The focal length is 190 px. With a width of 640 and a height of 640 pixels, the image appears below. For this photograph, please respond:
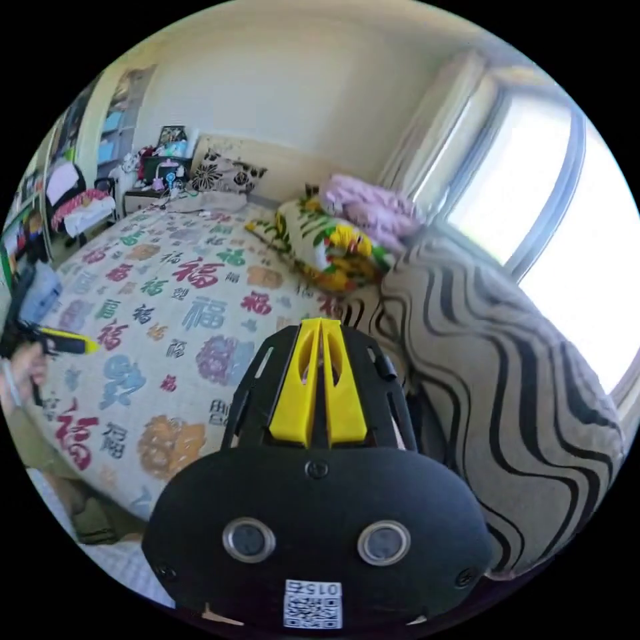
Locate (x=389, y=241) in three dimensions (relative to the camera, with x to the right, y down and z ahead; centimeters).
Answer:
(28.3, -35.7, 72.3)

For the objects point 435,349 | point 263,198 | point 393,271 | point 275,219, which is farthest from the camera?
point 263,198

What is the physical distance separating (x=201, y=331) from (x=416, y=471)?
0.527 metres

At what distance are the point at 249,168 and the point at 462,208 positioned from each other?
1518 millimetres

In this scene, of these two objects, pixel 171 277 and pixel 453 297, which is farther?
pixel 171 277

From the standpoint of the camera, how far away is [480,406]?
23.8cm

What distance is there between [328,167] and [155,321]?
5.210ft

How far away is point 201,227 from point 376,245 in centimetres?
89.7

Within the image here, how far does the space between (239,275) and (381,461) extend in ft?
2.382

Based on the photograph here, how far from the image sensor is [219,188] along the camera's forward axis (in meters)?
1.065

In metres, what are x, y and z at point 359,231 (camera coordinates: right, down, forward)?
(0.147, -0.370, 0.678)

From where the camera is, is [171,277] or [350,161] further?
[350,161]

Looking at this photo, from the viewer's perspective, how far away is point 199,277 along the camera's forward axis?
562 millimetres

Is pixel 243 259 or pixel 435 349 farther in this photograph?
pixel 243 259

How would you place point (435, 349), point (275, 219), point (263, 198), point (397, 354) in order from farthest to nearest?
point (263, 198) → point (275, 219) → point (397, 354) → point (435, 349)

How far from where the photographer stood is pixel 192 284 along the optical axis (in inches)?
20.73

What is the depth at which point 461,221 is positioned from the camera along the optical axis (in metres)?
0.825

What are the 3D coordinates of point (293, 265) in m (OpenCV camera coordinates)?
(-0.136, -0.280, 0.854)

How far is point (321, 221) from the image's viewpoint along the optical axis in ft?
2.317

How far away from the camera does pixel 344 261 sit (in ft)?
2.334

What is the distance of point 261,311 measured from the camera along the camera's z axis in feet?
1.916

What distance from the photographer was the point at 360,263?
2.347ft

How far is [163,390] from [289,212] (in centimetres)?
94.1
